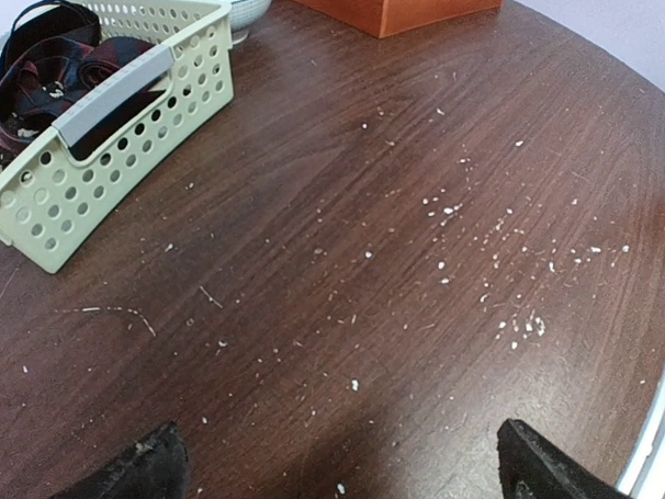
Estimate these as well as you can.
Is the spot at 282,305 located more distant from the camera compared to the spot at 410,442?
=> Yep
closer to camera: the spot at 534,458 or the spot at 407,42?
=> spot at 534,458
What is the distance between the camera and the spot at 606,303, in mm? No need to be exact.
=> 189
At what distance from the camera does the spot at 626,260 appear, in mm? No need to be exact.
=> 206
Measure how far the spot at 407,42 and the spot at 606,303 are from each other. I need it in mm. No need to be exact.
=> 304
Find the depth of the spot at 533,352. I need it in mm. No need to be exact.
=> 175
